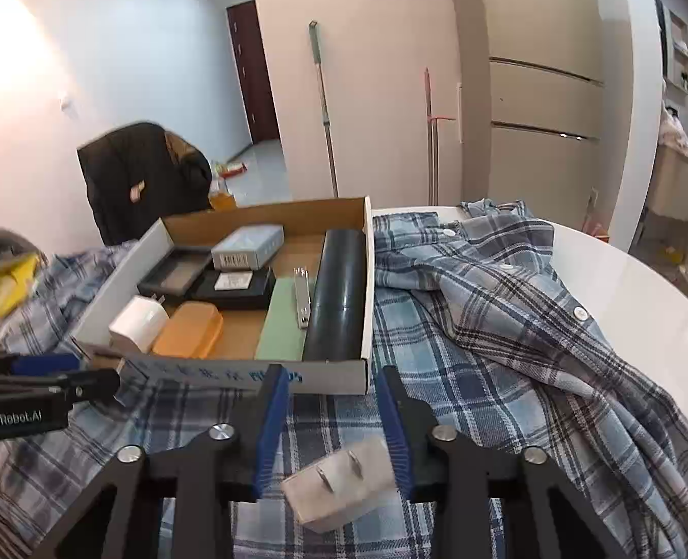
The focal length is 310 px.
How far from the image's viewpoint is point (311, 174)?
5.281ft

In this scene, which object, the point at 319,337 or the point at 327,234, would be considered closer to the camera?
the point at 319,337

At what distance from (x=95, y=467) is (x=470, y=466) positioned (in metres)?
0.21

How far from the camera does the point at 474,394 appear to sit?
0.556 ft

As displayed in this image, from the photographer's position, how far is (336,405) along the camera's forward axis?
0.580 feet

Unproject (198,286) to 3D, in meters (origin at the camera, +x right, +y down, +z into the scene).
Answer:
(-0.125, 0.006, 0.251)

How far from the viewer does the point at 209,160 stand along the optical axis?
2.98 m

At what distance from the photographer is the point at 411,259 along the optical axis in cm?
24.9

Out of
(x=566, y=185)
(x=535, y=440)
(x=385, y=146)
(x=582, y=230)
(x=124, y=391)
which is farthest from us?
(x=385, y=146)

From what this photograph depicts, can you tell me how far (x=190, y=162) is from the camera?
1.22 metres

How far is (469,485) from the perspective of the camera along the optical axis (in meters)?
0.05

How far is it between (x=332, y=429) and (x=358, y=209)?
20.2 centimetres

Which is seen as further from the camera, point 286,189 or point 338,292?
point 286,189

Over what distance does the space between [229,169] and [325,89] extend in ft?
6.48

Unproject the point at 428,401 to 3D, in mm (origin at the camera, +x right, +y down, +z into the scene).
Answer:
(51, 71, 170)

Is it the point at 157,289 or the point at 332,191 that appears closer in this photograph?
the point at 157,289

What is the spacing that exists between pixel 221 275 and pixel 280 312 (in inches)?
2.83

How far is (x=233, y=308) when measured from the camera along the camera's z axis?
244mm

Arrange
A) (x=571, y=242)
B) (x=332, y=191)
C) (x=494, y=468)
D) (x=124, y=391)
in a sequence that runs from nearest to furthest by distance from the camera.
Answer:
(x=494, y=468) → (x=124, y=391) → (x=571, y=242) → (x=332, y=191)

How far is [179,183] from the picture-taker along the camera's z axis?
1228 millimetres

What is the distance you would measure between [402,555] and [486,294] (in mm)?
162

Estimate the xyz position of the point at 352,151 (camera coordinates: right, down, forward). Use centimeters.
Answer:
(4.9, -65.4, 151.4)
